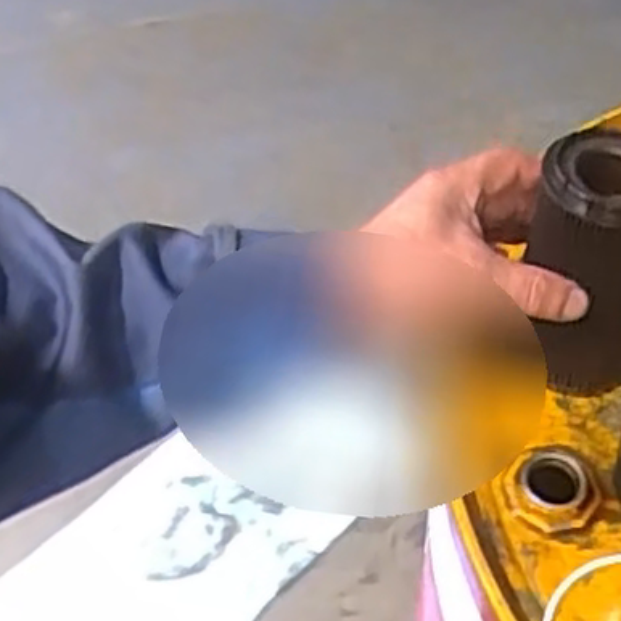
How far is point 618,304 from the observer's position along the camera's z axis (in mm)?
525

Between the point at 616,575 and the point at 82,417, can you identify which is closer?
the point at 82,417

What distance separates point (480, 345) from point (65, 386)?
21.8 centimetres

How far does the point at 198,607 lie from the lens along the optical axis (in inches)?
59.52

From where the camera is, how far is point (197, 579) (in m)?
1.53

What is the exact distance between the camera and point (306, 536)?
1.55m

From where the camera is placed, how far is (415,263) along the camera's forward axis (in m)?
0.54

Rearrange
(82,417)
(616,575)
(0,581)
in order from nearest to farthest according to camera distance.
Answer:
(82,417), (616,575), (0,581)

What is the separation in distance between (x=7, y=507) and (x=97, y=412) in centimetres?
5.2

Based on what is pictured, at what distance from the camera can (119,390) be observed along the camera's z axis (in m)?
0.47

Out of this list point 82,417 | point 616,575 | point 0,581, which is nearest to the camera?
point 82,417

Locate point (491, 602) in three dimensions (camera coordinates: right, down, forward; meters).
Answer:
(0.083, 0.131, 0.498)

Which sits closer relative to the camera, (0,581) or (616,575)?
(616,575)

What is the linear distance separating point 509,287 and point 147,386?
17.9 cm

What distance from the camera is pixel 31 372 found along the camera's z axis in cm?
44.7

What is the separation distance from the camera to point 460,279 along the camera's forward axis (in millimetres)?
538

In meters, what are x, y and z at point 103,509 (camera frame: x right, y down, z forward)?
(-0.284, 0.274, 1.585)

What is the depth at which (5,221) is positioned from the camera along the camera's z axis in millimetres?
469

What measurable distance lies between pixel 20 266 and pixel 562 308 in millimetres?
250

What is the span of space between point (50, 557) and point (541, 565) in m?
1.14

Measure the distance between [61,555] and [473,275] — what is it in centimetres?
114.9

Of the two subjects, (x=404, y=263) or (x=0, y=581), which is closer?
(x=404, y=263)

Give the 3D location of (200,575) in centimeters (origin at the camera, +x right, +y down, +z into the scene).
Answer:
(-14.5, 35.6, 153.6)
